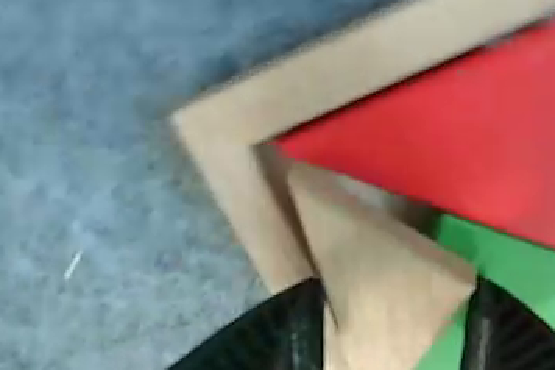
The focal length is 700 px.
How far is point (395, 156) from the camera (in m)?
0.113
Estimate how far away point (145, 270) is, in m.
0.129
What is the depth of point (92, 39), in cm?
11.3
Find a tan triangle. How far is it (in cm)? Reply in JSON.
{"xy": [396, 288], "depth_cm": 11.6}
